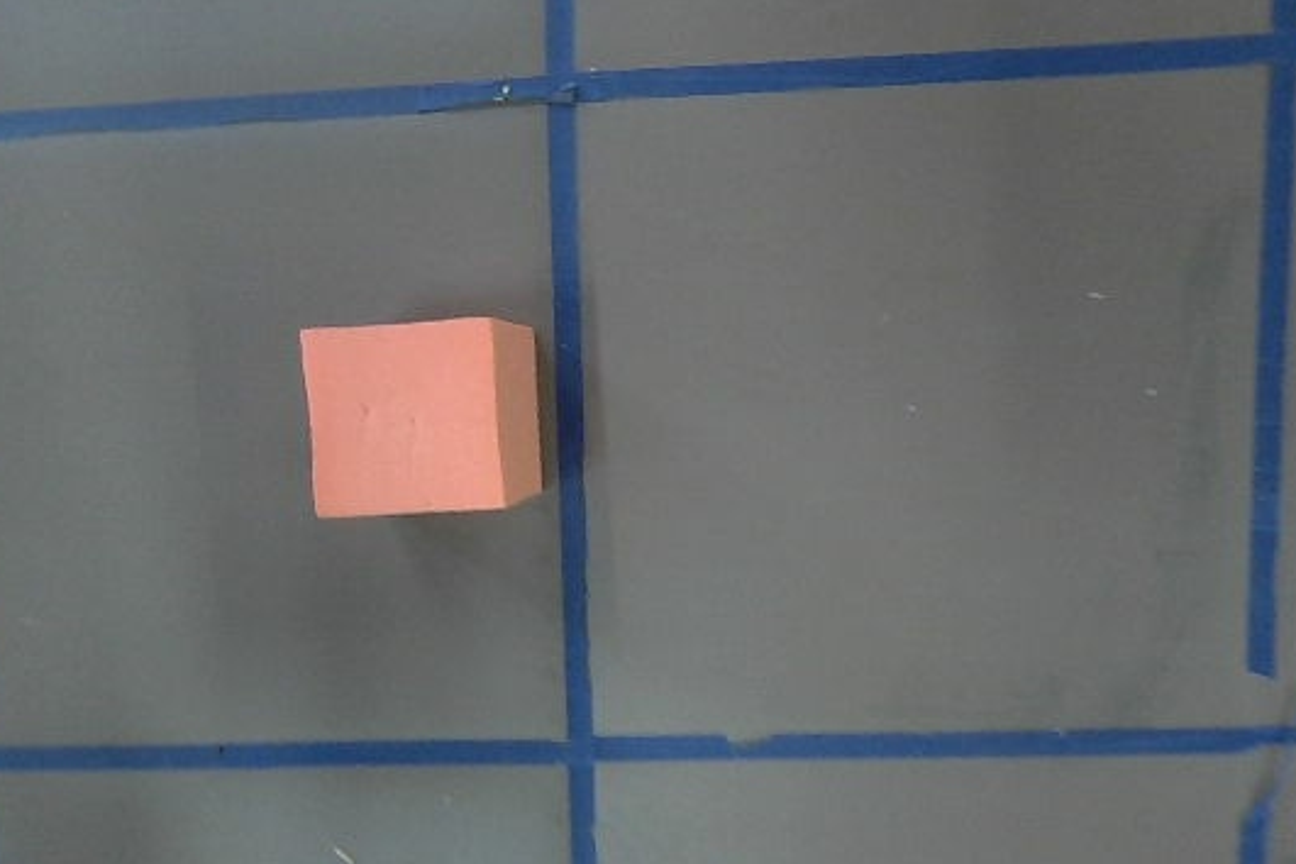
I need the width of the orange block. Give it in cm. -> 7.5 centimetres.
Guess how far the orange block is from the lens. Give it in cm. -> 34.7 centimetres.
